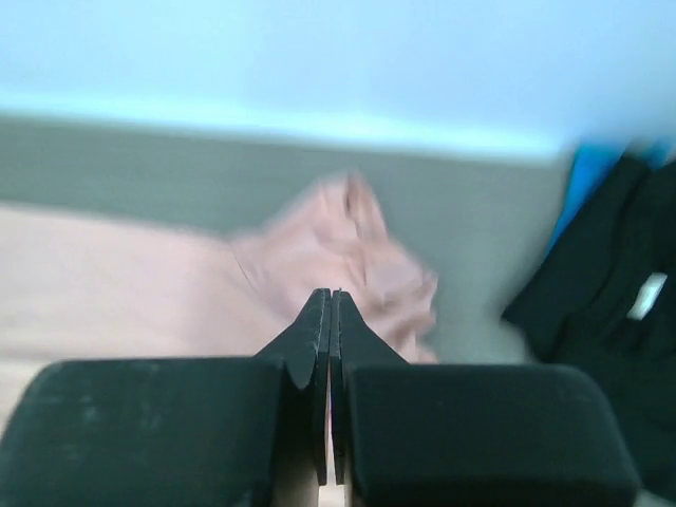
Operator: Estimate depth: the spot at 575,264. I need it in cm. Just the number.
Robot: 34.5
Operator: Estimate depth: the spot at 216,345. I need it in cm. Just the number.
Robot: 36.1
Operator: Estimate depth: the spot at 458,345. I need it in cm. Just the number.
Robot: 36.0
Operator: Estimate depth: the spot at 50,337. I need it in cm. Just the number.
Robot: 36.6
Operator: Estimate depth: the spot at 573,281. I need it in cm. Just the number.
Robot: 34.1
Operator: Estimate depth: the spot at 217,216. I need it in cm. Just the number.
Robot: 40.8
